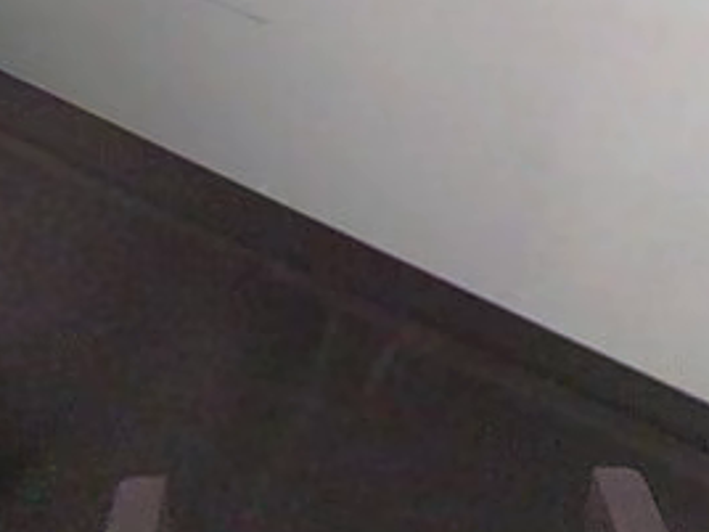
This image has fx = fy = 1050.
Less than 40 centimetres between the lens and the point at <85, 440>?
Yep
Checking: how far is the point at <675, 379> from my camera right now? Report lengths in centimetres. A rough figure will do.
76 centimetres.
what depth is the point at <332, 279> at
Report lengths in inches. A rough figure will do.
About 16 inches from the camera.
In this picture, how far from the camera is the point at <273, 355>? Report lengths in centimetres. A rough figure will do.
The camera is 37 centimetres from the point at <273, 355>.
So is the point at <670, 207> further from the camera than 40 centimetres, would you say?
Yep
